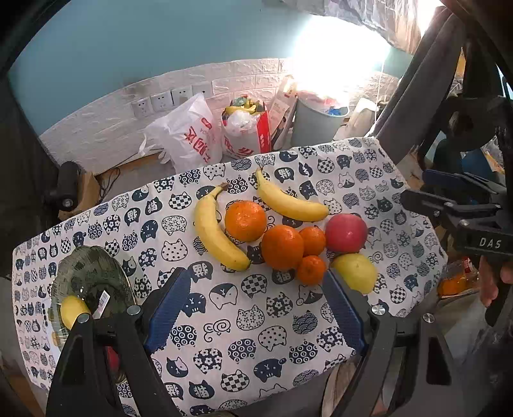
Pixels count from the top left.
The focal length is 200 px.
**Question:** Can you estimate how wide the large orange seen at (x=282, y=245) actually is? (Unit: m)
**Answer:** 0.063m

**Question:** What is the depth value of the large orange seen at (x=282, y=245)? (Unit: m)
**Answer:** 0.268m

**Question:** how far away is the white plastic bag seen at (x=186, y=133) from the camera in this shot
(Unit: m)
**Answer:** 0.639m

**Question:** Tell me how far into the scene the lemon seen at (x=358, y=272) sits, measured from the camera. (Unit: m)
**Answer:** 0.249m

